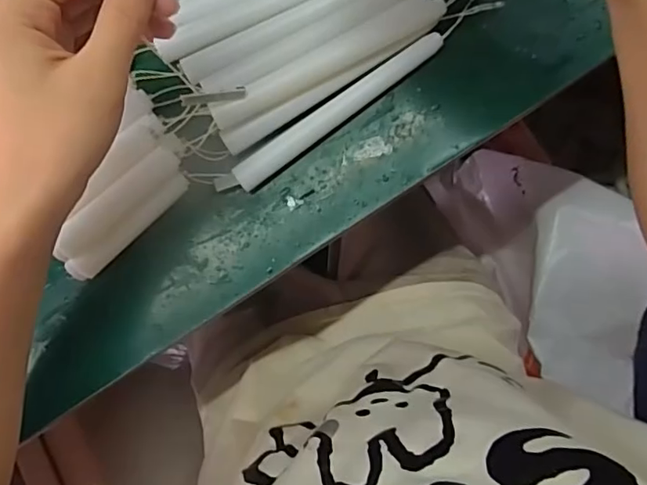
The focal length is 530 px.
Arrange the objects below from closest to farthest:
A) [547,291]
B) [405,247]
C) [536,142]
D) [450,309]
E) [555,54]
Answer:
[555,54], [450,309], [405,247], [547,291], [536,142]

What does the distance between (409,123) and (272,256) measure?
118 millimetres

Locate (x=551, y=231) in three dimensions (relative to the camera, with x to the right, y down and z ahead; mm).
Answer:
(298, -14, 694)

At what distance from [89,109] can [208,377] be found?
43.6cm

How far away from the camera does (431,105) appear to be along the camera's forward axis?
330mm

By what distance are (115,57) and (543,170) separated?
25.93 inches

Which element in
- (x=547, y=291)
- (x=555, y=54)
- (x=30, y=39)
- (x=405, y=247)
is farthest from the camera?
(x=547, y=291)

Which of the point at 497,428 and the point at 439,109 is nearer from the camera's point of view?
the point at 497,428

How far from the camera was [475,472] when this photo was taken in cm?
25.2

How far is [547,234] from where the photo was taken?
0.699 meters

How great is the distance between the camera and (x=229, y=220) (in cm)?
33.4

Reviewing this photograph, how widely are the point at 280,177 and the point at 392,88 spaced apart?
0.291 ft

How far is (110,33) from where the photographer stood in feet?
0.717

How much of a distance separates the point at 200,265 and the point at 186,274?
0.011 metres

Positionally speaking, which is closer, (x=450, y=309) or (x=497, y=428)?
(x=497, y=428)

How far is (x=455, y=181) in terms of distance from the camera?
97.6 centimetres

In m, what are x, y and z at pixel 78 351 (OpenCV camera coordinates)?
(-0.156, 0.070, 0.339)

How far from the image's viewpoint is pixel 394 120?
1.083 feet

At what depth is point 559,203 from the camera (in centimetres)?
68.5

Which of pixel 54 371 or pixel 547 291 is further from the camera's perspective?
pixel 547 291

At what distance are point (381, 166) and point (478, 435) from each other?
0.535ft

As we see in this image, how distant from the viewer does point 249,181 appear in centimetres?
32.4

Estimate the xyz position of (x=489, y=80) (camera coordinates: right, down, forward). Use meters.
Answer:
(0.102, -0.100, 0.328)
